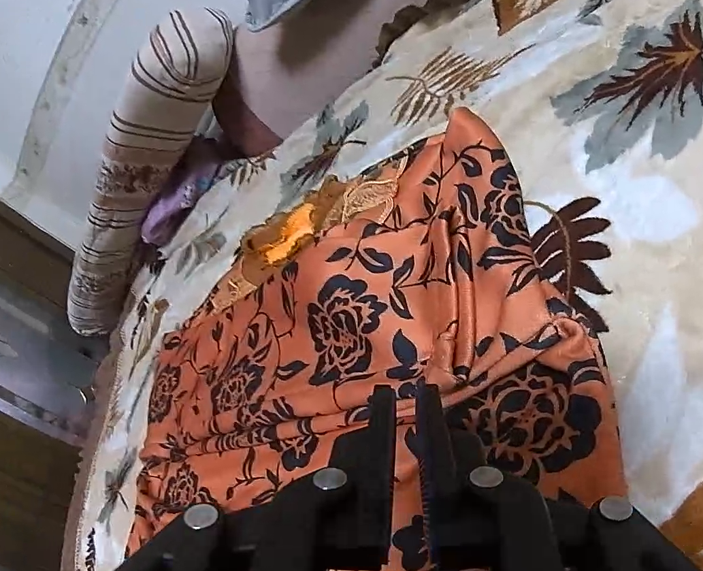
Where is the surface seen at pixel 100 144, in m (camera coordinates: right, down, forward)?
(-0.737, -0.399, 1.007)

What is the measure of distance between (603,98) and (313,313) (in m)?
0.253

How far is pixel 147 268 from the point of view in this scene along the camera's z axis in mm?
813

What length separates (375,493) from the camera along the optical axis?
7.9cm

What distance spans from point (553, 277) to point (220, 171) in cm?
64.5

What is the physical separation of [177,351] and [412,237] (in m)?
0.352

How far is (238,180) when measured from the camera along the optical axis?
2.196ft

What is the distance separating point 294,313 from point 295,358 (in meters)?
0.035

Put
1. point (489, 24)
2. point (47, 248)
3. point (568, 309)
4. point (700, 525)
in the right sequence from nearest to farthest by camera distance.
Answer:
point (700, 525)
point (568, 309)
point (489, 24)
point (47, 248)

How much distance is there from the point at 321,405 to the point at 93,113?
1.116 m

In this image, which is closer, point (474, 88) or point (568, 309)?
point (568, 309)

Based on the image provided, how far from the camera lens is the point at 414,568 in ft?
0.522

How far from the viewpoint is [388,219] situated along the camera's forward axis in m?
0.312

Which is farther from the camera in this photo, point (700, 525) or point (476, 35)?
point (476, 35)

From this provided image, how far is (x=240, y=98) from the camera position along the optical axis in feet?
2.066

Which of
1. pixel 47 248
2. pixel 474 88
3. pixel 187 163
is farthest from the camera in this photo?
pixel 47 248

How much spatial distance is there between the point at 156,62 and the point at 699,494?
669 mm

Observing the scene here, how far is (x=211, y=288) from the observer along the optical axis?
538 millimetres

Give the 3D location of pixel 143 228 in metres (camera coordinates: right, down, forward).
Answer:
(-0.390, -0.105, 0.711)

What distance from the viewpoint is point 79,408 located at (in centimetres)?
104.3

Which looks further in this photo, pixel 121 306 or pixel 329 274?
pixel 121 306

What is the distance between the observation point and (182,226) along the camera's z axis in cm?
73.5

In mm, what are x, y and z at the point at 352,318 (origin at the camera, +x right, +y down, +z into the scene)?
(1, 21, 259)
